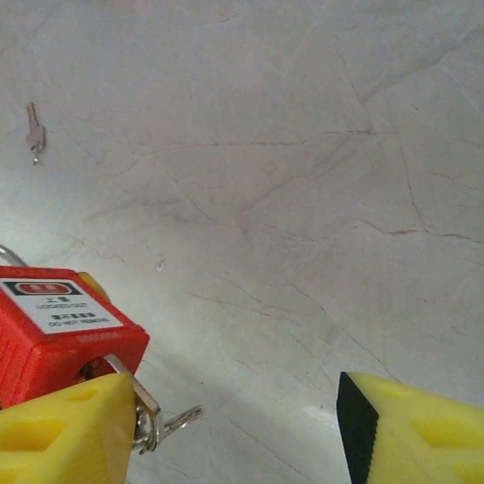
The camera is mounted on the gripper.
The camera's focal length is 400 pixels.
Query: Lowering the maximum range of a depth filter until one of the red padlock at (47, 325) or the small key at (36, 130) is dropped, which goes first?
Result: the small key
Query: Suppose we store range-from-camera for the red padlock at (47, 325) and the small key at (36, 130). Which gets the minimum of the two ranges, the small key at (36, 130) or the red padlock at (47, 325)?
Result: the red padlock
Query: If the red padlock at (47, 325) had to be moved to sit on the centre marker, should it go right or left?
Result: right
